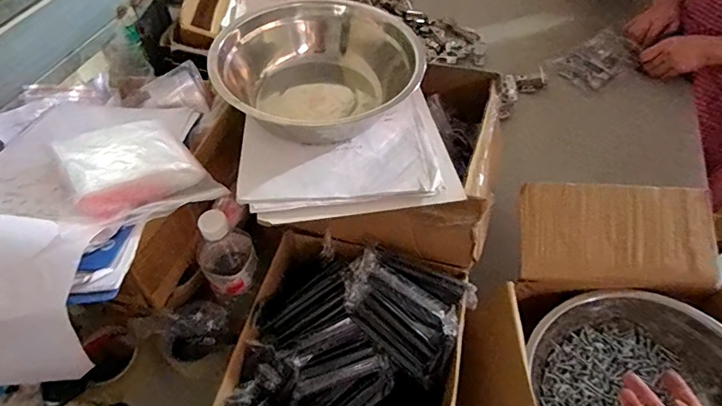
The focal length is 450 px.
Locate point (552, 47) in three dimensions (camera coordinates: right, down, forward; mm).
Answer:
(442, -363, 1066)

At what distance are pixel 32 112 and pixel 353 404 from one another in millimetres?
580

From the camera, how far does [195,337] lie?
0.598m

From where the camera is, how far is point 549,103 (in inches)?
37.75

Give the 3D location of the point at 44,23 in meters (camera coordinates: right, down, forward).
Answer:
(-0.426, -0.241, 0.581)

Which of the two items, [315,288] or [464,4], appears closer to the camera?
[315,288]

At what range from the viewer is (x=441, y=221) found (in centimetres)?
52.3

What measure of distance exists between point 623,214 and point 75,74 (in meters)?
0.789

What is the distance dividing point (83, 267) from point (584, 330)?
60.4 centimetres

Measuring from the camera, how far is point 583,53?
1040 millimetres

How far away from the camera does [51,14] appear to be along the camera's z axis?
588mm

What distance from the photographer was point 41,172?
1.636 ft

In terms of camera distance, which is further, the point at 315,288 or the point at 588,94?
the point at 588,94

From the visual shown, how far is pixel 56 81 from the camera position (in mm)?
625

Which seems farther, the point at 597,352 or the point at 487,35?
the point at 487,35

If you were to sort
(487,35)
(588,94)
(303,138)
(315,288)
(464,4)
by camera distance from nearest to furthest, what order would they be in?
1. (303,138)
2. (315,288)
3. (588,94)
4. (487,35)
5. (464,4)

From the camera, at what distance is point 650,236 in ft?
1.911

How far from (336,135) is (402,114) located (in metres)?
0.099

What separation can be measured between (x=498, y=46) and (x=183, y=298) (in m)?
0.870

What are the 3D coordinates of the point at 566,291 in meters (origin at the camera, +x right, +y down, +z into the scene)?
(0.262, 0.113, 0.595)

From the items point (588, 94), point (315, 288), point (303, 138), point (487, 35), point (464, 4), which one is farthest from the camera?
point (464, 4)

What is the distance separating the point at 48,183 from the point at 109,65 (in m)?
0.296

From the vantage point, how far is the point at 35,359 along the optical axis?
1.397 feet
